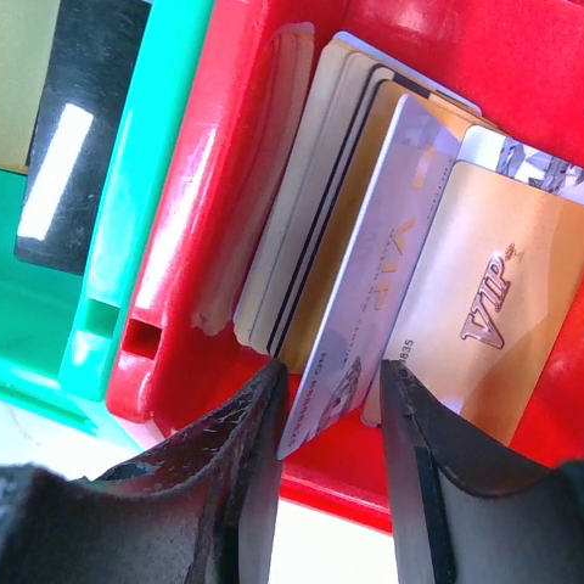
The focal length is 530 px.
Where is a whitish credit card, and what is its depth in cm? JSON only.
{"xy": [422, 146], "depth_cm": 13.0}
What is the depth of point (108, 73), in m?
0.153
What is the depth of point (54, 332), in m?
0.165
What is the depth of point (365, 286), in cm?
13.1
